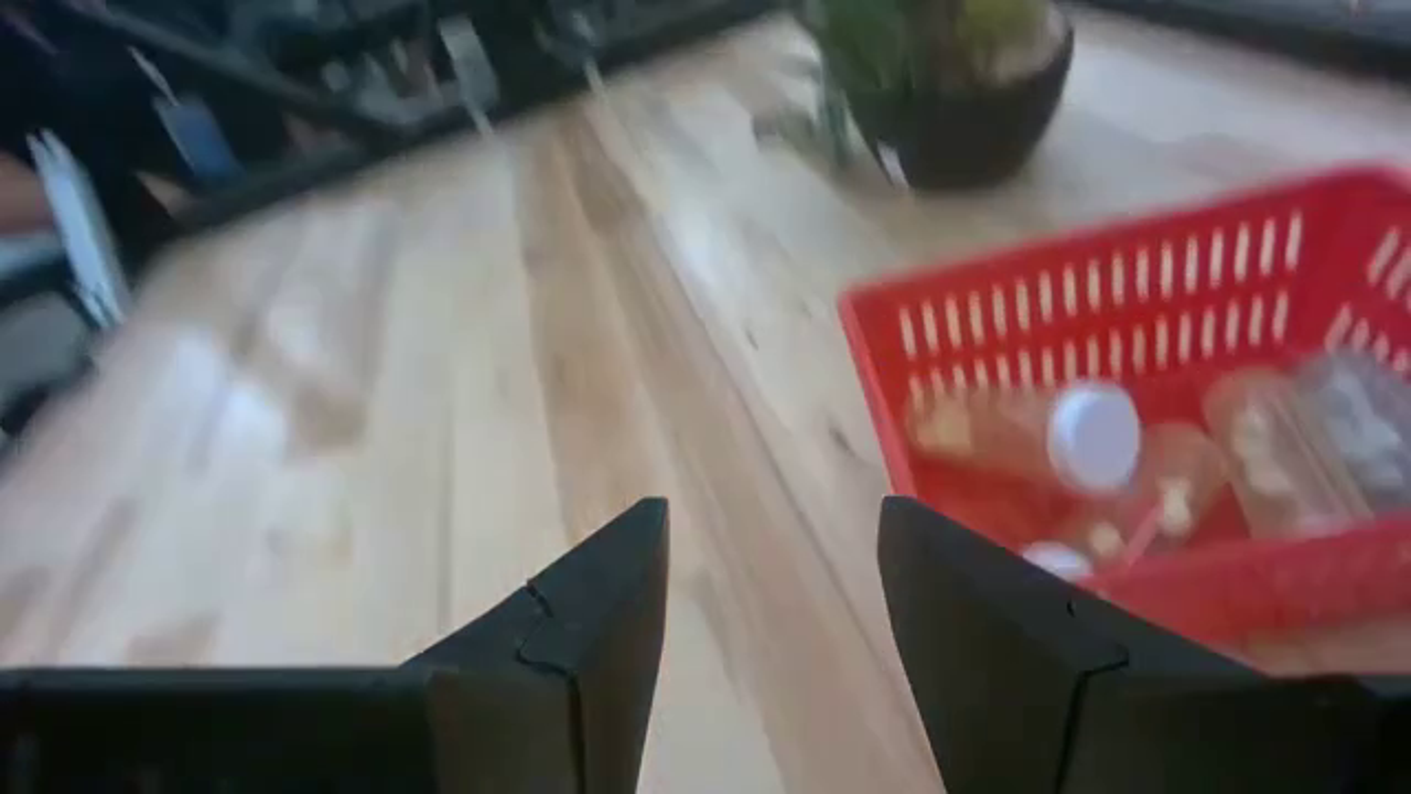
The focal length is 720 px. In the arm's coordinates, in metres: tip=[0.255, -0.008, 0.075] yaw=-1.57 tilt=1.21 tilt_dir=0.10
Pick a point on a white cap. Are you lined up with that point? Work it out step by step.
White cap: at (1094, 426)
Going straight down, the gripper lands at: (852, 783)
Gap right in the picture ≈ 0.075 m
Gap up in the picture ≈ 0.062 m
Picture right, in the arm's axes = (cos(yaw), sin(yaw)) = (cos(-1.57), sin(-1.57)) = (0.001, -1.000)
Picture up, in the arm's axes = (-sin(yaw), cos(yaw)) = (1.000, 0.001)
Move = gap right · picture right + gap up · picture up = 0.075 · (0.001, -1.000) + 0.062 · (1.000, 0.001) = (0.062, -0.075) m
Goal = tip + move = (0.255, -0.008) + (0.062, -0.075) = (0.317, -0.083) m
Distance to move = √(0.062² + (-0.075)²) = 0.097 m
Lined up (within 0.02 m)? 0.097 ≥ 0.02, so no
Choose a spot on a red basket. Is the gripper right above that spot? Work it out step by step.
Red basket: at (1257, 279)
Going straight down, the gripper lands at: (852, 783)
Gap right in the picture ≈ 0.144 m
Gap up in the picture ≈ 0.118 m
Picture right, in the arm's axes = (cos(yaw), sin(yaw)) = (cos(-1.57), sin(-1.57)) = (0.001, -1.000)
Picture up, in the arm's axes = (-sin(yaw), cos(yaw)) = (1.000, 0.001)
Move = gap right · picture right + gap up · picture up = 0.144 · (0.001, -1.000) + 0.118 · (1.000, 0.001) = (0.118, -0.144) m
Goal = tip + move = (0.255, -0.008) + (0.118, -0.144) = (0.373, -0.152) m
Distance to move = √(0.118² + (-0.144)²) = 0.186 m
Lined up (within 0.02 m)? 0.186 ≥ 0.02, so no
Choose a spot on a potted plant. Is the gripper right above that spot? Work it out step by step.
Potted plant: at (949, 67)
Going straight down, the gripper lands at: (852, 783)
Gap right in the picture ≈ 0.087 m
Gap up in the picture ≈ 0.258 m
Picture right, in the arm's axes = (cos(yaw), sin(yaw)) = (cos(-1.57), sin(-1.57)) = (0.001, -1.000)
Picture up, in the arm's axes = (-sin(yaw), cos(yaw)) = (1.000, 0.001)
Move = gap right · picture right + gap up · picture up = 0.087 · (0.001, -1.000) + 0.258 · (1.000, 0.001) = (0.258, -0.087) m
Goal = tip + move = (0.255, -0.008) + (0.258, -0.087) = (0.513, -0.095) m
Distance to move = √(0.258² + (-0.087)²) = 0.272 m
Lined up (within 0.02 m)? 0.272 ≥ 0.02, so no
